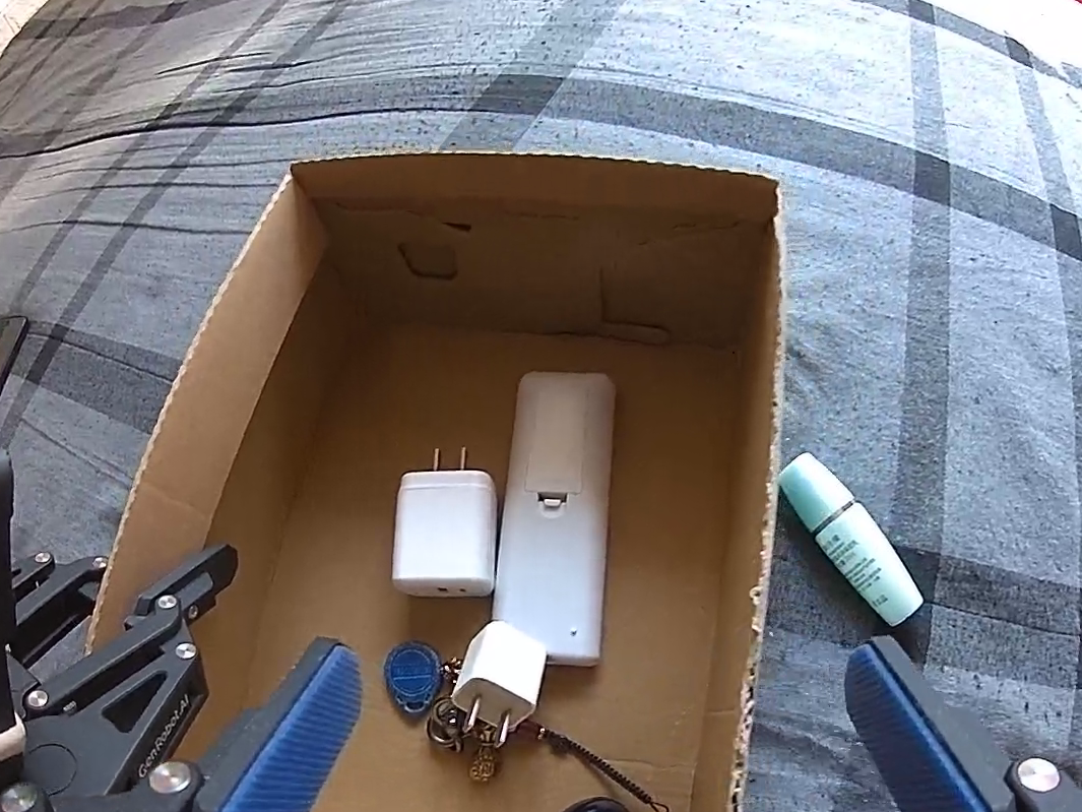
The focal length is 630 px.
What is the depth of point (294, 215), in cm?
24.1
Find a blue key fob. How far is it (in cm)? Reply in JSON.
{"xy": [412, 673], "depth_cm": 25.3}
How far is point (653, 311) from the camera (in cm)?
29.8
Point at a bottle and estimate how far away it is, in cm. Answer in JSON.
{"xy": [819, 498], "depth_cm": 26.5}
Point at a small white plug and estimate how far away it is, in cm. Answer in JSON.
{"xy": [497, 686], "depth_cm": 21.9}
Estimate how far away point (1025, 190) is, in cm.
36.2
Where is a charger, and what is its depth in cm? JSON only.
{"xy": [446, 507], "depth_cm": 26.0}
